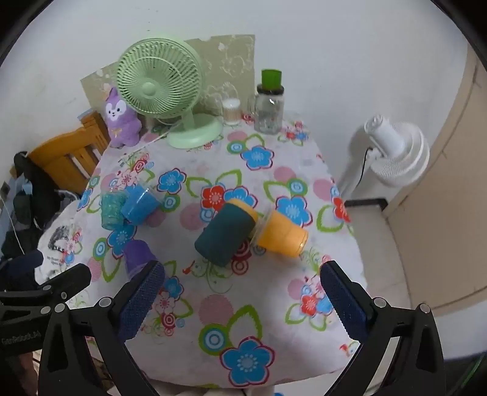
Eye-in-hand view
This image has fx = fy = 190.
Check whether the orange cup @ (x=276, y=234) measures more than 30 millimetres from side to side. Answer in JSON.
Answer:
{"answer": true}
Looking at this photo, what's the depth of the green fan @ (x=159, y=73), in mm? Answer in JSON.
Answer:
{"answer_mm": 269}
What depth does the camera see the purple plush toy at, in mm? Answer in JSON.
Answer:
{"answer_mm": 466}
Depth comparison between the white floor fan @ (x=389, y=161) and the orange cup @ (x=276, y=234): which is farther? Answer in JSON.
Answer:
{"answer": "white floor fan"}
